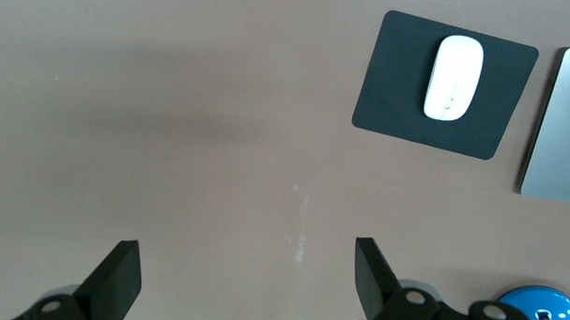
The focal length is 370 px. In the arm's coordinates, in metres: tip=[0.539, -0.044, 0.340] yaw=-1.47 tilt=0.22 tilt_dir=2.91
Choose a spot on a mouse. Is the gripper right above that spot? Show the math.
Mouse: at (460, 54)
Spot straight below the gripper: (282, 79)
Error right in the picture: about 0.224 m
Error up in the picture: about 0.034 m
Picture right, in the arm's axes = (cos(yaw), sin(yaw)) = (cos(-1.47), sin(-1.47)) = (0.101, -0.995)
Picture up, in the arm's axes = (-sin(yaw), cos(yaw)) = (0.995, 0.101)
Move = error right * picture right + error up * picture up = 0.224 * (0.101, -0.995) + 0.034 * (0.995, 0.101) = (0.056, -0.219) m
Target = tip + move = (0.539, -0.044) + (0.056, -0.219) = (0.595, -0.263) m
Length of the move = sqrt(0.056^2 + (-0.219)^2) = 0.226 m
Lined up (within 0.02 m)? 0.226 >= 0.02, so no
